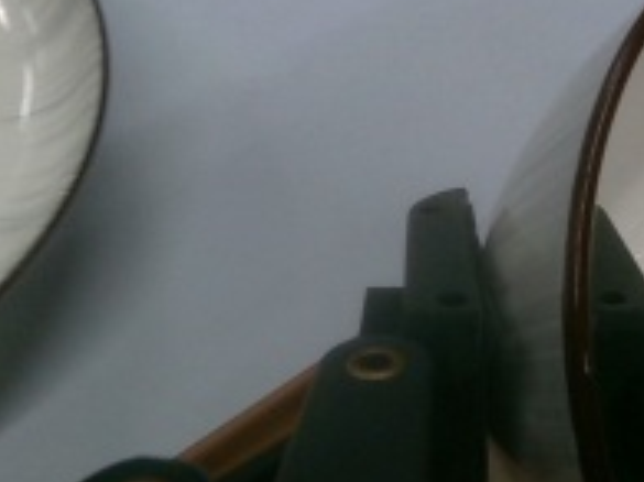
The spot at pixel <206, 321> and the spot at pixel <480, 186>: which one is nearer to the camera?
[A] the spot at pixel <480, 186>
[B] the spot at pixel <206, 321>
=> B
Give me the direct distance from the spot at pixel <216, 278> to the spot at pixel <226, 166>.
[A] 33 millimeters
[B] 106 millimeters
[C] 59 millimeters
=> A
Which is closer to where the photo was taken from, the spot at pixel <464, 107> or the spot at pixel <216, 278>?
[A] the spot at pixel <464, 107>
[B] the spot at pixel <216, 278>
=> B
